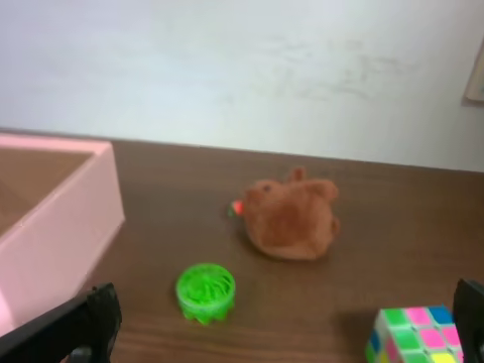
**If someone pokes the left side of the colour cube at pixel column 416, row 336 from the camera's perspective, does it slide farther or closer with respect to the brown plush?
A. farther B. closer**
A.

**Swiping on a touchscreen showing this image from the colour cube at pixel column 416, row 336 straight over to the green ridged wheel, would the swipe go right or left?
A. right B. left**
B.

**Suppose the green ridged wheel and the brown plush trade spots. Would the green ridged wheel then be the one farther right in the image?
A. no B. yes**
B.

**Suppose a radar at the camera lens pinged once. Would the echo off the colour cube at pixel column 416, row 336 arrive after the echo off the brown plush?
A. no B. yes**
A.

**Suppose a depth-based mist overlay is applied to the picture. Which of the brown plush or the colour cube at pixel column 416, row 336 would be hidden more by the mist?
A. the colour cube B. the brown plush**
B.

